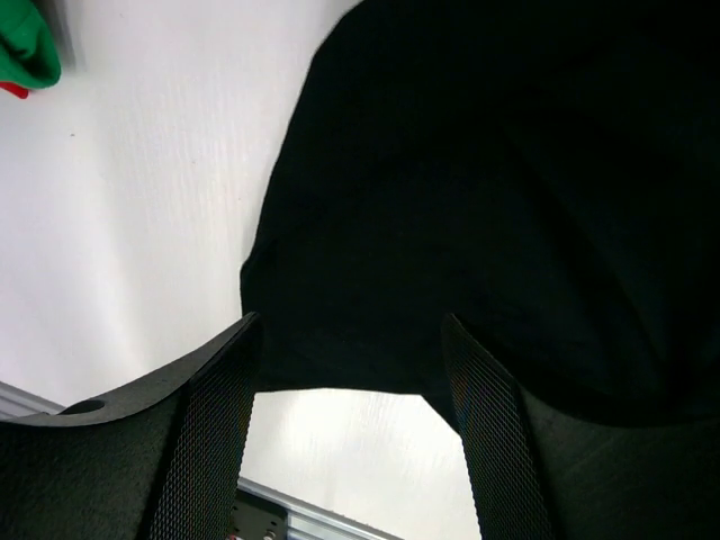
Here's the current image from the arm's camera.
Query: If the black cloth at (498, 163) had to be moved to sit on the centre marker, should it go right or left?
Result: left
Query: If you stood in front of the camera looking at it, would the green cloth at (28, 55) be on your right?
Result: yes
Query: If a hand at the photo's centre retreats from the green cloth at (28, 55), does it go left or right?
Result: right
